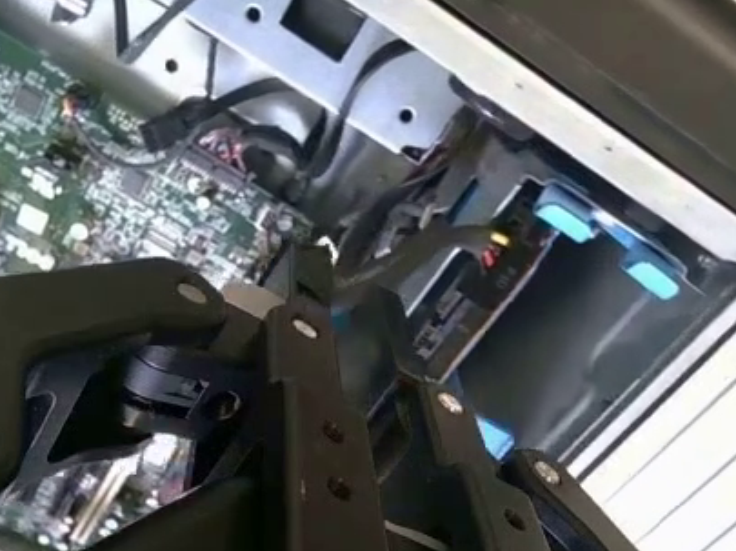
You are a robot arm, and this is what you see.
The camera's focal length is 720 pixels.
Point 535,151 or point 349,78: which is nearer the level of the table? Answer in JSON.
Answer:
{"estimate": "point 349,78"}
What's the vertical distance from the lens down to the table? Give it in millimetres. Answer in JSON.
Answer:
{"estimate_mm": 341}
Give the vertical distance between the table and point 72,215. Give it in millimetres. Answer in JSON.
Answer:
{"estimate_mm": 0}
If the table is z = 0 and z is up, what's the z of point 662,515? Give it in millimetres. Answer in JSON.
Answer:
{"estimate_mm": 0}
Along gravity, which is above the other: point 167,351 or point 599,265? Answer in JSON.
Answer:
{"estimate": "point 167,351"}
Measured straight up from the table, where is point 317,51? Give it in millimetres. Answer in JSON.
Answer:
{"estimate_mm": 86}
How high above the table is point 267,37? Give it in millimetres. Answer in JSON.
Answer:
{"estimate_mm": 85}
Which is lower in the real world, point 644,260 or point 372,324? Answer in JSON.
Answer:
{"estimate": "point 644,260"}
